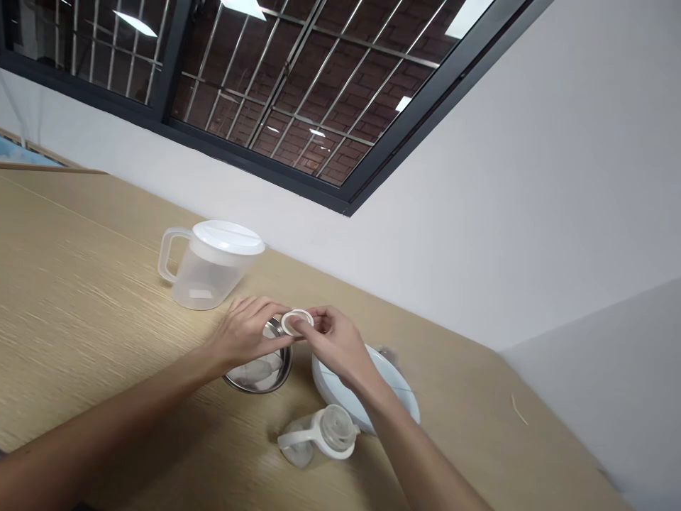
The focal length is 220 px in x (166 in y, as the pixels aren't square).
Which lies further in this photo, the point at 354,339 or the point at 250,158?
the point at 250,158

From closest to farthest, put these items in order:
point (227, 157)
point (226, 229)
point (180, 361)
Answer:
1. point (180, 361)
2. point (226, 229)
3. point (227, 157)

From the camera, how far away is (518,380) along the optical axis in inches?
36.72

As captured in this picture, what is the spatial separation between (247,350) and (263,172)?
0.751 metres

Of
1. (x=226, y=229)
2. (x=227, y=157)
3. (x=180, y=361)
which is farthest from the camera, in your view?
(x=227, y=157)

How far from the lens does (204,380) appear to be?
22.0cm

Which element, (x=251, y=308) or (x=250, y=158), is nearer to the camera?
(x=251, y=308)

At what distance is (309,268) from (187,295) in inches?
18.65

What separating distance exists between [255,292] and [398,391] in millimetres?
381

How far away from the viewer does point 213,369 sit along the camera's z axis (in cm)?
22.9

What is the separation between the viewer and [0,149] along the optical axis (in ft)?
1.785

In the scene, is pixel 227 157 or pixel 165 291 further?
pixel 227 157

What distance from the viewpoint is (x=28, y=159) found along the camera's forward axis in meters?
0.583

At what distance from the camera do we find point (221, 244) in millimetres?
320

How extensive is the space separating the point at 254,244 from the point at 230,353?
22.2 cm

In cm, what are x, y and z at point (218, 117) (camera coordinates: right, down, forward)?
(-87.3, -137.6, 143.7)

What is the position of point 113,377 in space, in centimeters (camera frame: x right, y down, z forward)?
(-28.9, 21.7, 21.0)

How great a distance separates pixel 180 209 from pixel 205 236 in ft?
2.011

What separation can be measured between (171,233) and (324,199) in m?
0.588

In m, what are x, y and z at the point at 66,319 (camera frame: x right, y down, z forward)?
(-0.402, 0.132, 0.217)

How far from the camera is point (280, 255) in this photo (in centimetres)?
78.9

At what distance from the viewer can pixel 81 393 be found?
0.178 m

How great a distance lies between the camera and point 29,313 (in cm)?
19.2
